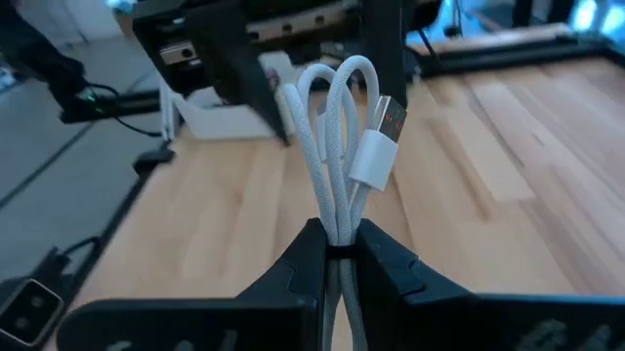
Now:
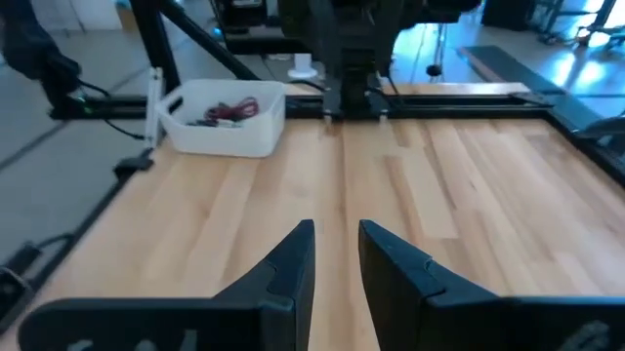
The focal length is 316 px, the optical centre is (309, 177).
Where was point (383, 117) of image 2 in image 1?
[416, 78]
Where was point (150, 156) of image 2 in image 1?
[170, 147]
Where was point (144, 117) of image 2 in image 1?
[157, 108]
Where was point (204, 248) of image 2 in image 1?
[244, 237]
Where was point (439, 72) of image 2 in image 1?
[458, 31]
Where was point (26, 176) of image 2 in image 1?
[51, 190]
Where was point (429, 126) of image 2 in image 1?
[469, 80]
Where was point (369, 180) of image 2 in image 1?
[415, 146]
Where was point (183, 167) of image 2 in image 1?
[206, 155]
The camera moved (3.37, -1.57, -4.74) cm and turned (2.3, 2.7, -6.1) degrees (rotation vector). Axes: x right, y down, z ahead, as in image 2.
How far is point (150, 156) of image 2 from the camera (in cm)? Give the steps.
Same point in image 1: (170, 147)
Lens distortion: small
Without the rotation = (170, 147) rotated by (-2.3, -2.7, 6.1) degrees = (156, 144)
Shift in y = 144 − 156 = -12 px
Pixels from centre = 144 − 177 = -33 px
Depth = (focal length × move down − pixels from centre × move ahead) / shift = (316 × (-1.57) − (-33) × (-4.74)) / (-12) = (-496.12 − 156.42) / (-12) = -652.54 / (-12) = 54.4 cm
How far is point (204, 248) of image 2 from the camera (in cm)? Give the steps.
Same point in image 1: (244, 237)
Lens distortion: small
Without the rotation = (244, 237) rotated by (-2.3, -2.7, 6.1) degrees = (221, 243)
Shift in x = 221 − 204 = 17 px
Pixels from centre = 221 − 309 = -88 px
Depth = (focal length × move right − pixels from centre × move ahead) / shift = (316 × 3.37 − (-88) × (-4.74)) / 17 = (1064.92 − 417.12) / 17 = 647.8 / 17 = 38.1 cm
